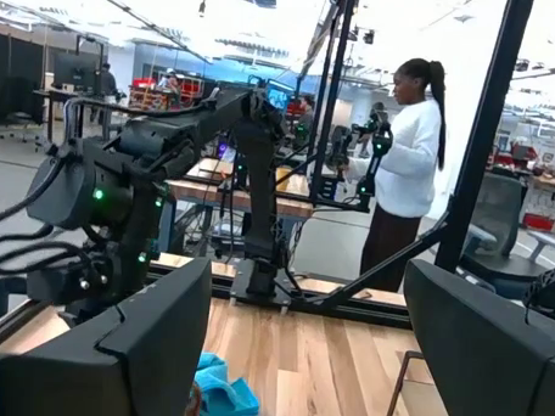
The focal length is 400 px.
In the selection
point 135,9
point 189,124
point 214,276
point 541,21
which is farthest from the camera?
point 135,9

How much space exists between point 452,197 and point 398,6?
4580 mm

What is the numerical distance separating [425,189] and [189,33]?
4181mm

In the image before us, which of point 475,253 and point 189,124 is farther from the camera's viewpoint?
point 475,253

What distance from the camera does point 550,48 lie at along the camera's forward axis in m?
4.337

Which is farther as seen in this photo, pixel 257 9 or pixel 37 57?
pixel 37 57

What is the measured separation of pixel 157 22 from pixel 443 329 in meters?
5.724

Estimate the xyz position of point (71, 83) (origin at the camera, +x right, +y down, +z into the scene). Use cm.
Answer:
(-275.2, -166.2, 524.8)

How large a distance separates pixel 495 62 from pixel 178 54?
506.8cm

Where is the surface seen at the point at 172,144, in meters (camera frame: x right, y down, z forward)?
(-0.105, -0.064, 0.394)

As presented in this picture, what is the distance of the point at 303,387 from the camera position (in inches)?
23.70

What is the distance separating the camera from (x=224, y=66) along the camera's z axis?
5101 millimetres

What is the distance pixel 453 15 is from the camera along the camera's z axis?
4.446 metres

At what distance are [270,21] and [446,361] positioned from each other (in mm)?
5287

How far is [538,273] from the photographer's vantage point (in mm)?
2505

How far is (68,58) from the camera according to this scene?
5.186m

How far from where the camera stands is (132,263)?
36.5cm

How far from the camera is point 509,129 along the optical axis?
471.9 cm

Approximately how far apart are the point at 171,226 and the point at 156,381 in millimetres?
1902

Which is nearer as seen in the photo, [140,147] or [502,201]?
[140,147]

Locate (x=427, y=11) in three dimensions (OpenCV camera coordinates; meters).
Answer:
(1.731, -2.261, 4.506)

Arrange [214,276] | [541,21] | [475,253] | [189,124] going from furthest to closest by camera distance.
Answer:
[541,21] → [475,253] → [214,276] → [189,124]

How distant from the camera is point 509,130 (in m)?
4.721
